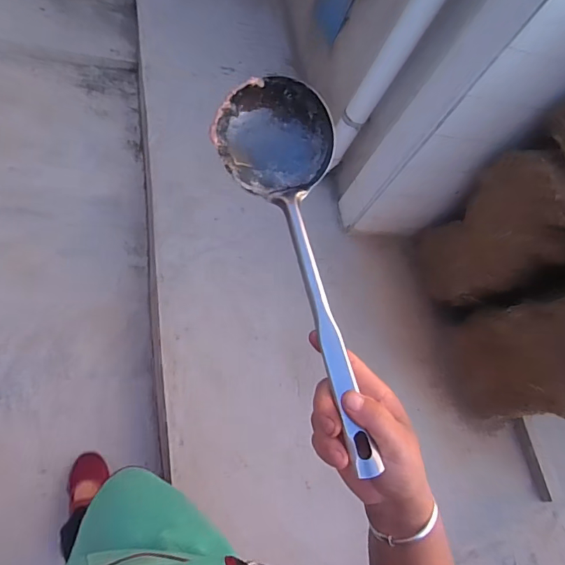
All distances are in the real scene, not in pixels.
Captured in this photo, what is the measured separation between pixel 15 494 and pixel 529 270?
143.5 centimetres

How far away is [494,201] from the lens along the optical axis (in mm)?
1280

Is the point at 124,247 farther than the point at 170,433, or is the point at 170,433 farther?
the point at 124,247

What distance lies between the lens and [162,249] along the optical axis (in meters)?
1.311

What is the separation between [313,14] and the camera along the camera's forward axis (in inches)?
68.85

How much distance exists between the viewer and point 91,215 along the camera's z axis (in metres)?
1.449

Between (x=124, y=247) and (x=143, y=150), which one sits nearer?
(x=124, y=247)

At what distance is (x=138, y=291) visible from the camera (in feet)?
4.536

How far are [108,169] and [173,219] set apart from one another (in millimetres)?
355

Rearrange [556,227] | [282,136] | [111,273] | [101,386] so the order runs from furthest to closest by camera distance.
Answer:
[111,273] → [101,386] → [556,227] → [282,136]

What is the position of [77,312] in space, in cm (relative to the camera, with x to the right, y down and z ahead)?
(-59.2, 8.6, 131.3)

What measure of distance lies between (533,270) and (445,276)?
0.339 metres

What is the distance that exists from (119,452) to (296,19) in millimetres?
1812

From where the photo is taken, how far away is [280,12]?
195.7 cm

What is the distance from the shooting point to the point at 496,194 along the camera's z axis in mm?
1267

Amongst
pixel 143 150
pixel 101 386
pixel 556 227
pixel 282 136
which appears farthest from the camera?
pixel 143 150

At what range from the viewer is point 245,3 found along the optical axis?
1916 millimetres

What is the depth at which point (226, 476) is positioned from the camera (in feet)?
3.724

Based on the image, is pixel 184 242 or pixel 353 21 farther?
pixel 353 21

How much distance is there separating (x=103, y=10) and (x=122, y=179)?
0.746 m

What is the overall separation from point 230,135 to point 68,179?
126.6 centimetres

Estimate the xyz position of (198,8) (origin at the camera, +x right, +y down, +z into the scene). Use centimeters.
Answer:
(-35.0, -115.7, 183.0)

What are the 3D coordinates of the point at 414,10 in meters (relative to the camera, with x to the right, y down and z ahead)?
(0.356, -0.735, 1.137)
